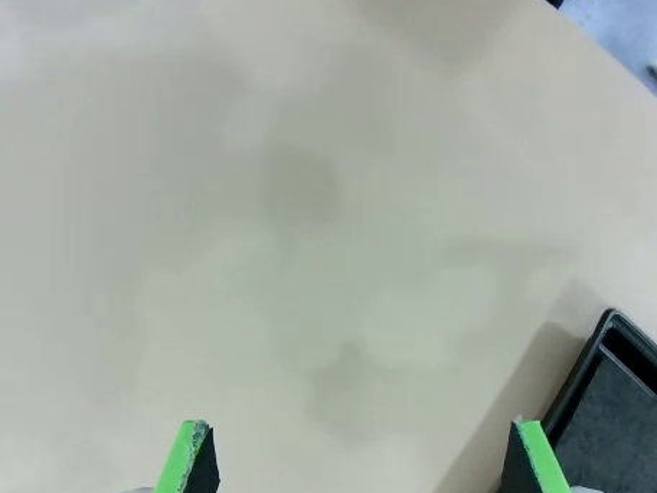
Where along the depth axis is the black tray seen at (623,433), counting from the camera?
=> Approximately 27.9 cm.
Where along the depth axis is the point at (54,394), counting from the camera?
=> Approximately 26.3 cm.
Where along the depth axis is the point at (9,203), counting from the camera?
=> Approximately 28.3 cm.
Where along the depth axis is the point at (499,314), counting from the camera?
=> Approximately 30.1 cm.
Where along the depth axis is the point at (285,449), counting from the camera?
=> Approximately 27.1 cm.
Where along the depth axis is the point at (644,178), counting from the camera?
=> Approximately 33.9 cm.
